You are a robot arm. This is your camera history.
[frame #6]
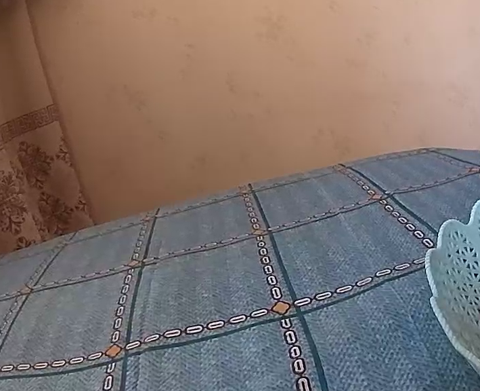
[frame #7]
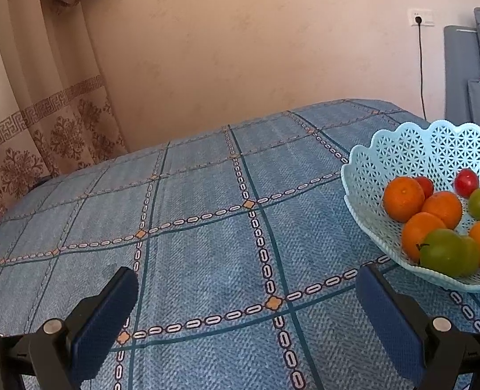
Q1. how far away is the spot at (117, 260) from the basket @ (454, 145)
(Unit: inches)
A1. 15.3

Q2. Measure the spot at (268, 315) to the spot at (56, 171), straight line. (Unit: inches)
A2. 29.1

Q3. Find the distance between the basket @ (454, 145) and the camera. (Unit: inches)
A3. 9.0

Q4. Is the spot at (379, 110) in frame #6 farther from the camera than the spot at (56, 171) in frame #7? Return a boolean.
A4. true

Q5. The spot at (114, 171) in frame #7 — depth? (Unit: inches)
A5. 18.4

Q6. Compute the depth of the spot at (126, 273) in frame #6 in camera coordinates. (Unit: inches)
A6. 15.2

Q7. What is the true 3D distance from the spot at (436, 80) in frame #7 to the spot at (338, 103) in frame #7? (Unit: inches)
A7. 44.8

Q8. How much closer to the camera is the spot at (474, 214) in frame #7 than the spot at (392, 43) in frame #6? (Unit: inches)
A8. 35.9

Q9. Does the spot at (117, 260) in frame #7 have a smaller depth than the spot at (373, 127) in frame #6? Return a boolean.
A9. true

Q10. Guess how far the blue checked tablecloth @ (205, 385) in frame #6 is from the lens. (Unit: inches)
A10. 9.1

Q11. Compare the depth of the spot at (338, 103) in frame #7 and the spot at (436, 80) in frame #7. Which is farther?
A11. spot at (436, 80) in frame #7

